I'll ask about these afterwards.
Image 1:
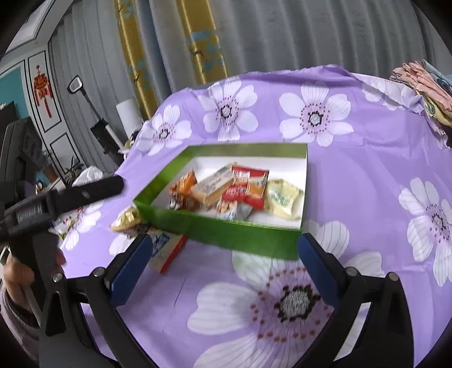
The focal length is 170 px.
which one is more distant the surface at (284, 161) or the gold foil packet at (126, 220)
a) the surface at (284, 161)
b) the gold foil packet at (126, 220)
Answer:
a
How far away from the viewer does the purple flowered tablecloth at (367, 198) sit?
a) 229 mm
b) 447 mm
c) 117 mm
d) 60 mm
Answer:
a
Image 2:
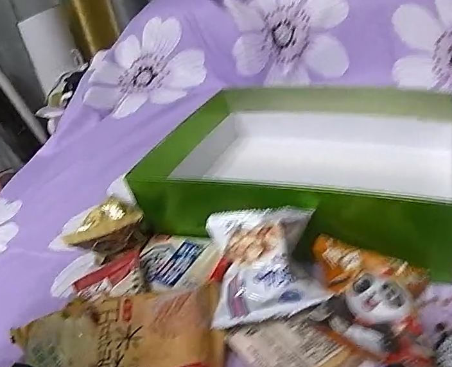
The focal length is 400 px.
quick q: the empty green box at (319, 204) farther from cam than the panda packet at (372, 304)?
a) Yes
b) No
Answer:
a
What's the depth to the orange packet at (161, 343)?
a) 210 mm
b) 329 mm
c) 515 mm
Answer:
a
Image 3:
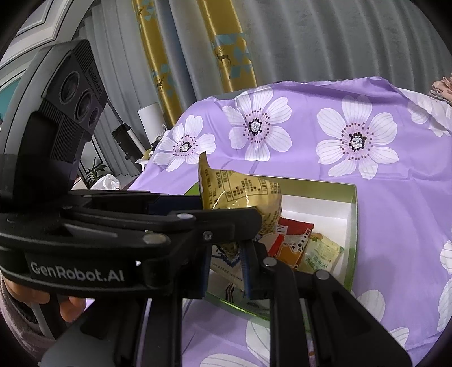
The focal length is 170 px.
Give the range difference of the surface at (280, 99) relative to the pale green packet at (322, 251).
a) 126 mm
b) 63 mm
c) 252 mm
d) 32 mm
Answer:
c
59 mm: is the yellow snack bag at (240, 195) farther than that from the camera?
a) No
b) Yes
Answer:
b
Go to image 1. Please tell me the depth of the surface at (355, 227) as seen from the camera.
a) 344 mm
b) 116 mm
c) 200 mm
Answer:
c
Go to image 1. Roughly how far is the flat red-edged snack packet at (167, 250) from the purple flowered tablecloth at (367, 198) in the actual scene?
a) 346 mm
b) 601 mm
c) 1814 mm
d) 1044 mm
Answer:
a
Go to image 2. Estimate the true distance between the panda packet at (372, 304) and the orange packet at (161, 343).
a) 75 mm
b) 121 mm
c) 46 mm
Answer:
b
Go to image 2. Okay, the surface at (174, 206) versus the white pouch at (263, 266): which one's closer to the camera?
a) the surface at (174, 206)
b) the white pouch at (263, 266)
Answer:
b
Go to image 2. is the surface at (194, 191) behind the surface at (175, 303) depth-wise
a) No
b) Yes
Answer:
b
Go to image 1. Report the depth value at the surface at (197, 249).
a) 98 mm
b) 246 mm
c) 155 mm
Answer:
b
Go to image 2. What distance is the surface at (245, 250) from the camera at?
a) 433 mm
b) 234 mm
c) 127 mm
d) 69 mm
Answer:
b
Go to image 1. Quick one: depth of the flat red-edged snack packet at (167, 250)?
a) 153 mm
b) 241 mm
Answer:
b
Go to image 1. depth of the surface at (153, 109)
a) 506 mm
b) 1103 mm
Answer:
b
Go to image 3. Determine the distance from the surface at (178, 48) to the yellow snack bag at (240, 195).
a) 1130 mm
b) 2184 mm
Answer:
a
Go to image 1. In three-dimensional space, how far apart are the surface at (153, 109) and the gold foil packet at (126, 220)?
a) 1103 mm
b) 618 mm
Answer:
a
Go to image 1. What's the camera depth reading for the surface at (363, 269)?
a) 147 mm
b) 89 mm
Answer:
a
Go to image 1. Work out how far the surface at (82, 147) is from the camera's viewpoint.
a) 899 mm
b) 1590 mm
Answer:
b
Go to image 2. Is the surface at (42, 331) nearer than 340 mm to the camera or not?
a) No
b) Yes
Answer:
b
